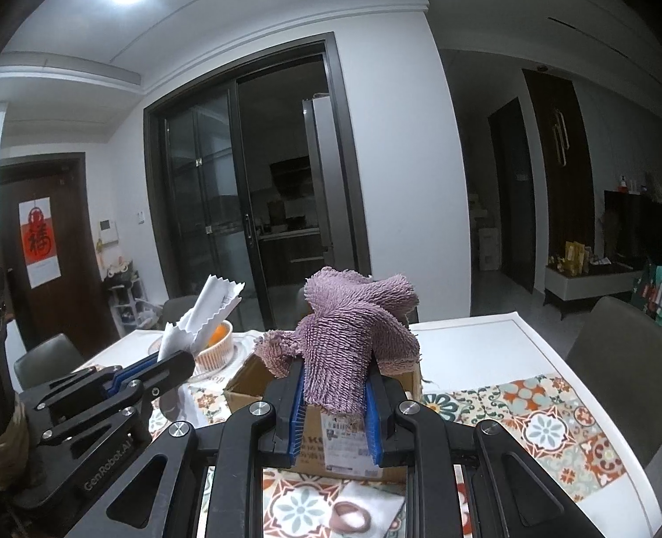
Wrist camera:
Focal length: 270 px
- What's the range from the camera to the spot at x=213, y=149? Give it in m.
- Approx. 1.64 metres
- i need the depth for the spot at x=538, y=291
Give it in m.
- Approx. 2.18 metres
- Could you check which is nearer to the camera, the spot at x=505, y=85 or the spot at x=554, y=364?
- The spot at x=554, y=364
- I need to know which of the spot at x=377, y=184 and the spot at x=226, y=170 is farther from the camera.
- The spot at x=226, y=170
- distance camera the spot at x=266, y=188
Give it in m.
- Approx. 3.69 metres
